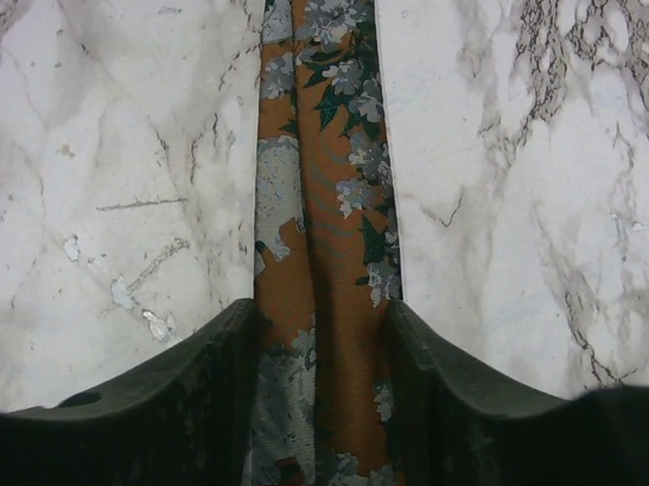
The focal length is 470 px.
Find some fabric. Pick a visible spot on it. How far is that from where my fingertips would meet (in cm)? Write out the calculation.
Where the fingertips would meet: pixel (320, 312), depth ≈ 14.9 cm
Fabric: pixel (328, 473), depth ≈ 14.0 cm
Forward = object depth − fingertip depth = 14.0 − 14.9 = -0.9 cm
Right of the fingertips ≈ 0.3 cm
Down from the fingertips ≈ 4.8 cm
Straight-line distance = √(forward² + right² + down²) = √((-0.9)² + 0.3² + 4.8²) = 4.9 cm
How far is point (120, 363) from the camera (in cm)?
15.5
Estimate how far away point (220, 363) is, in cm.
10.0
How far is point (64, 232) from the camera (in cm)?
16.4
